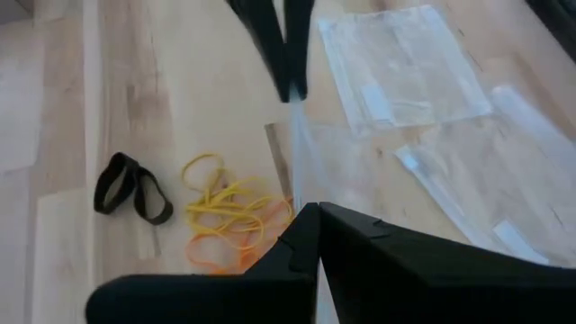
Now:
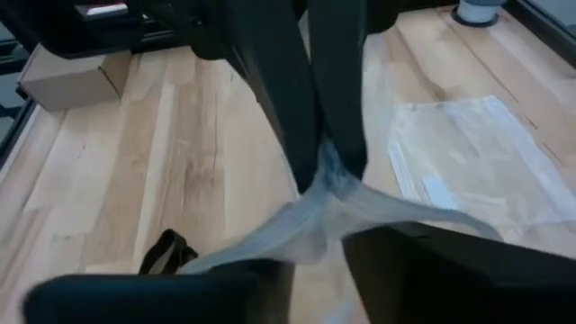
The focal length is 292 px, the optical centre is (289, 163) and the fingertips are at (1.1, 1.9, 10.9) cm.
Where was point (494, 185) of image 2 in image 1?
[422, 91]
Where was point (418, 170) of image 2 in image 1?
[357, 80]
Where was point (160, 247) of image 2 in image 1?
[112, 169]
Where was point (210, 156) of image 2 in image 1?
[151, 77]
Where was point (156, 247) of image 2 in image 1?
[108, 170]
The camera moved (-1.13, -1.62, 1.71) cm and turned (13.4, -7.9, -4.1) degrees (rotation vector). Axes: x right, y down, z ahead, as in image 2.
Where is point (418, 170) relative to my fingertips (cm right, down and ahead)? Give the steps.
Same point in image 1: (357, 80)
Lens distortion: small
With the camera's turn undone = (357, 80) rotated by (-13.4, 7.9, 4.1) degrees = (401, 155)
Shift in x = 401 - 418 = -17 px
Pixels from centre = 401 - 289 = 112 px
Depth = (focal length × move right - pixels from centre × move ahead) / shift = (292 × (-1.13) - 112 × 1.71) / (-17) = (-329.96 - 191.52) / (-17) = -521.48 / (-17) = 30.7 cm
Right of the camera = (x - centre x) × depth / focal length = (418 - 289) × 30.7 / 292 = 13.6 cm
Down from the camera = (y - centre y) × depth / focal length = (170 - 163) × 30.7 / 292 = 0.7 cm
Offset = (right, down, depth) - fingertips = (13.6, 0.7, 30.7) - (1.1, 1.9, 10.9) = (12.5, -1.2, 19.8) cm
Would the fingertips close on that exact spot? no
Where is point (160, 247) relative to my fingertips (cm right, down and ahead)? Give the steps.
Same point in image 1: (112, 169)
Lens distortion: small
With the camera's turn undone = (112, 169) rotated by (-13.4, 7.9, 4.1) degrees = (157, 225)
Shift in y = 225 - 247 = -22 px
Pixels from centre = 225 - 163 = 62 px
Depth = (focal length × move down - pixels from centre × move ahead) / shift = (292 × (-1.62) - 62 × 1.71) / (-22) = (-473.04 - 106.02) / (-22) = -579.06 / (-22) = 26.3 cm
Right of the camera = (x - centre x) × depth / focal length = (160 - 289) × 26.3 / 292 = -11.6 cm
Down from the camera = (y - centre y) × depth / focal length = (247 - 163) × 26.3 / 292 = 7.6 cm
Offset = (right, down, depth) - fingertips = (-11.6, 7.6, 26.3) - (1.1, 1.9, 10.9) = (-12.7, 5.7, 15.4) cm
Would the fingertips close on that exact spot? no
